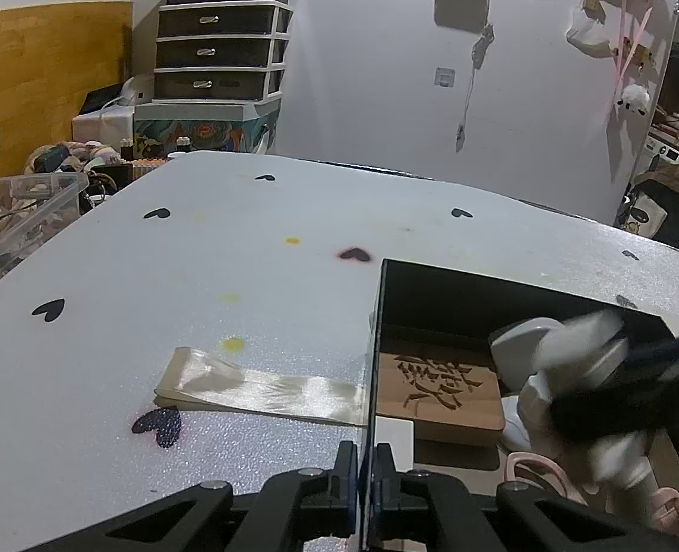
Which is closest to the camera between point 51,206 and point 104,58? Point 51,206
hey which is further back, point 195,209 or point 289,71 Point 289,71
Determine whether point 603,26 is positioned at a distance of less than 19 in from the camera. No
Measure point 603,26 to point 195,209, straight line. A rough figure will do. 49 in
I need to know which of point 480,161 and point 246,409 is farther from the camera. Point 480,161
